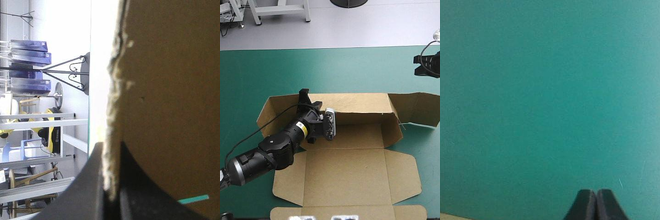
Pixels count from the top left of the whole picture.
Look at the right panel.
**Question:** Does the ray from the fingers go within 0.01 meters of the cover at column 580, row 90?
**Answer:** no

**Question:** How far from the camera would you say the cover at column 580, row 90 is?
**Answer:** 0.378 meters from the camera.

